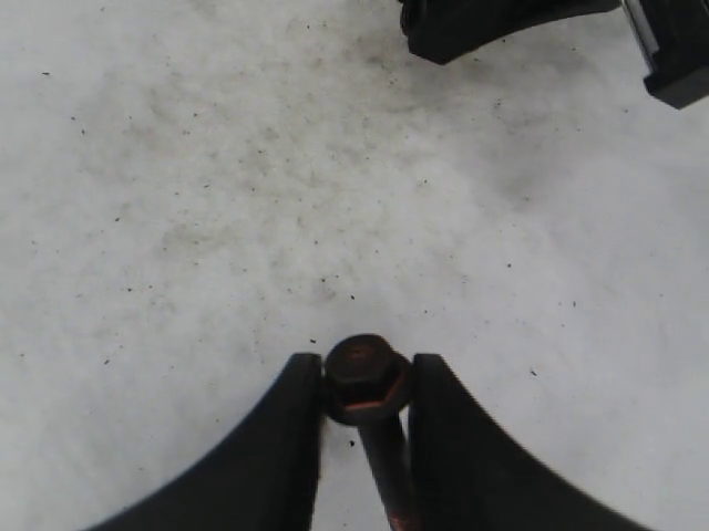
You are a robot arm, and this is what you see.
Query: Checking: how far is the point at 356,183 from my camera right now, in centimetres? Digits only.
Result: 24.0
Query: For this image, determine the depth of the point at 404,507. Give it in centimetres. Digits only.
Result: 12.1
Query: Need depth of the point at 368,308 from the camera. Give it in centimetres. Digits only.
Result: 21.6
